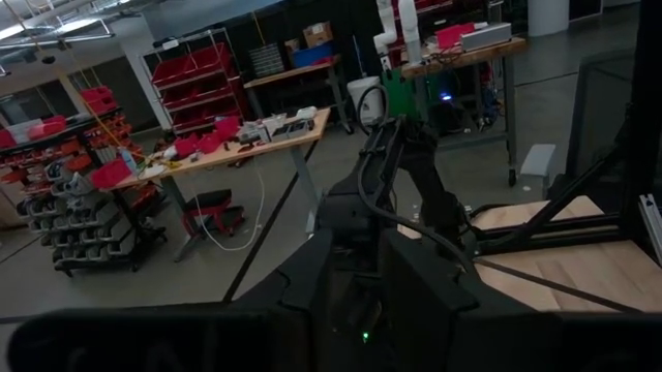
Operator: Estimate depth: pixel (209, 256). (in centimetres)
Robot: 282.4 cm.
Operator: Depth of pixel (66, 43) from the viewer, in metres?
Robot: 4.885 m.
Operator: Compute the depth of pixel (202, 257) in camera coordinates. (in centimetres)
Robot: 283.8 cm.
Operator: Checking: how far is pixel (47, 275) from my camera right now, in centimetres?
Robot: 335.4 cm.
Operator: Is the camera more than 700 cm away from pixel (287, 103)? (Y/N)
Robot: N.
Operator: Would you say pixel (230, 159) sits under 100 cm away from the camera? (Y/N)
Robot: N.
